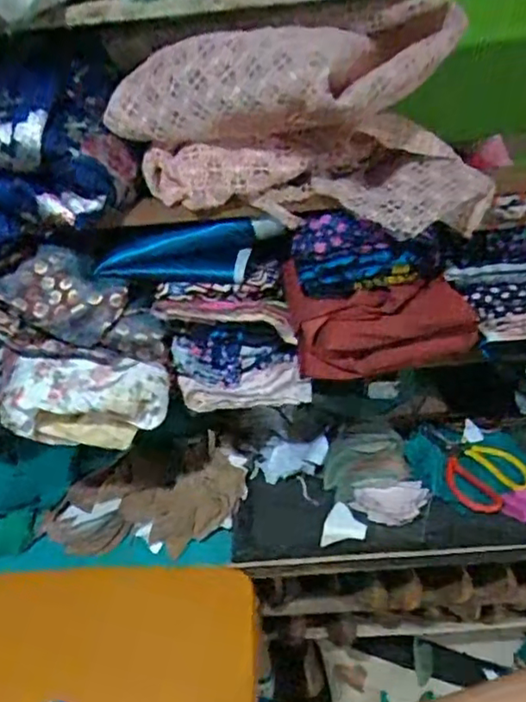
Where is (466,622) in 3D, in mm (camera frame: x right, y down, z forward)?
(408, 542, 1232)

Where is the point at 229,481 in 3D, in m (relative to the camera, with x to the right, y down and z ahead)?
(-0.054, 0.211, 0.994)

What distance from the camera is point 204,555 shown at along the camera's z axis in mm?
913

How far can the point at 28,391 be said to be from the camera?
744 mm

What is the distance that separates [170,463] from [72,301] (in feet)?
1.262

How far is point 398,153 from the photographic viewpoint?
2.352 feet

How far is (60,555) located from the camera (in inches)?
36.64

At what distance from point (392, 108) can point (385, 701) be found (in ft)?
4.026

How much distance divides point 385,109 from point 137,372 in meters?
0.432

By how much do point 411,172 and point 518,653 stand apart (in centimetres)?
116.2

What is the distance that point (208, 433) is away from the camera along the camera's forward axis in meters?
1.056

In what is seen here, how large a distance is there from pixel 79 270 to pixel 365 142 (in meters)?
0.375

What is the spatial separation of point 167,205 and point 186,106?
0.118 meters

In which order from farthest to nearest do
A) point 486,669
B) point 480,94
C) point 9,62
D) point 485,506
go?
point 486,669
point 485,506
point 480,94
point 9,62

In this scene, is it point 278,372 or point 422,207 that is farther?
point 278,372

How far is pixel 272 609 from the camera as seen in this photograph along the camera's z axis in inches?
43.09

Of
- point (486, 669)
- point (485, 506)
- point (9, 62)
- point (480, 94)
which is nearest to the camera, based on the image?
point (9, 62)

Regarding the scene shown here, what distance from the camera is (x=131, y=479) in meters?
1.019

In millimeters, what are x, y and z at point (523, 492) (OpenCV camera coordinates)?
(389, 211, 915)

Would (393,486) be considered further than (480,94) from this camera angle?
Yes

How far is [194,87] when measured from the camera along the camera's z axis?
65.1cm

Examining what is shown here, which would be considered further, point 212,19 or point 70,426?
point 70,426

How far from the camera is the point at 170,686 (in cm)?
69.8
